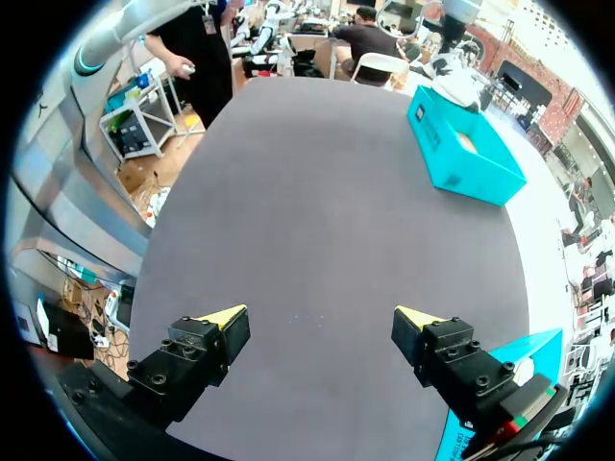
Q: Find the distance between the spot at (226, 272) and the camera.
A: 31.5cm.
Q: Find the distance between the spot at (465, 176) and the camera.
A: 38.5cm.
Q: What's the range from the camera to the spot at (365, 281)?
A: 32.9cm.
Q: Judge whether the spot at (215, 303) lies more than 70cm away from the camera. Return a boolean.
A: False
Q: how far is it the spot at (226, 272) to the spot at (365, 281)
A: 23.8cm.
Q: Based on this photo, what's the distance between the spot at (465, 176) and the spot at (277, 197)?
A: 44.2cm.
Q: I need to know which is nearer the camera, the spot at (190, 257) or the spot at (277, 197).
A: The spot at (190, 257).
